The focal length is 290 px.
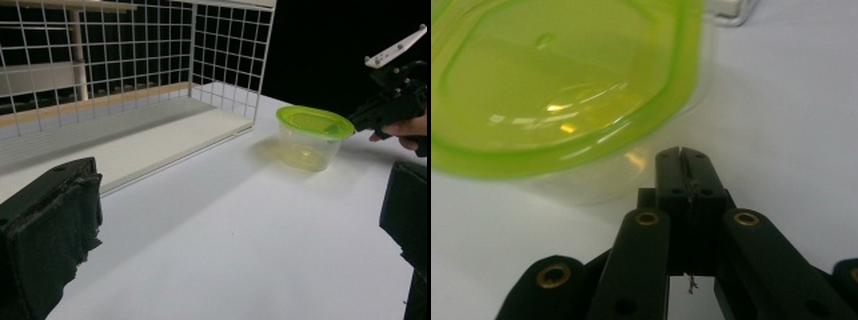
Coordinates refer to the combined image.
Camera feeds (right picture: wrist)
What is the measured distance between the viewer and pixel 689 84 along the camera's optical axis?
0.148 meters

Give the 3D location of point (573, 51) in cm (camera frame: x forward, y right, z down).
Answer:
(17.0, -4.2, -6.4)

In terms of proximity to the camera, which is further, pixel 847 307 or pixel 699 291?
pixel 699 291

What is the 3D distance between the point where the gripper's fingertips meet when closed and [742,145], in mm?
44

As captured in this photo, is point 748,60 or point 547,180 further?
point 748,60

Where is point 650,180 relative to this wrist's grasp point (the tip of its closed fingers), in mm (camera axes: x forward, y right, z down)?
(1, -9, 2)

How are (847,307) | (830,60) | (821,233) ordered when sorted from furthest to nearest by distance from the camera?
(830,60) > (821,233) > (847,307)

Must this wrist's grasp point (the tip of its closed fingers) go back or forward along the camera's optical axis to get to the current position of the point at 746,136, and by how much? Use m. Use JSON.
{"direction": "forward", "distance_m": 0.026}

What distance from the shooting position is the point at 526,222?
130 mm

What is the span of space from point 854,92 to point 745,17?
7.6 cm

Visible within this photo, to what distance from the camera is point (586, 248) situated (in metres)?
0.120

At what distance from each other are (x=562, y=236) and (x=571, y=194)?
2.2 cm

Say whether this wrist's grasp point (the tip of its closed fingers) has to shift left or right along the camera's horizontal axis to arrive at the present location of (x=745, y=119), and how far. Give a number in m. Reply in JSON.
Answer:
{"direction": "right", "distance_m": 0.039}

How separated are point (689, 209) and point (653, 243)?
18mm

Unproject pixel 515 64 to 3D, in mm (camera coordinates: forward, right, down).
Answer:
(173, -76, -57)

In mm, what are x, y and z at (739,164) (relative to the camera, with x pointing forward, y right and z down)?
(132, 44, 2)

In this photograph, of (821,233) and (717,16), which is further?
(717,16)

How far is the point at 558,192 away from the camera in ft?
0.389

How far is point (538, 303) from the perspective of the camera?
0.052 m

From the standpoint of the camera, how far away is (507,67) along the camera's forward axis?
17.3 centimetres

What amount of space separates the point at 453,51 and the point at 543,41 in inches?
2.41

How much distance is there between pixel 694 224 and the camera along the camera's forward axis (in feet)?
0.255

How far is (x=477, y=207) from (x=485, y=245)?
0.020m

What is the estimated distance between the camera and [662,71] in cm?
15.0

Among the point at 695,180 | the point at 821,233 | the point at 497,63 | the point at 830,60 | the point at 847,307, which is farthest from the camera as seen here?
the point at 497,63

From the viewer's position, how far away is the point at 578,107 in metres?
0.140

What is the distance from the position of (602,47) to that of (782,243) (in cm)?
14.5
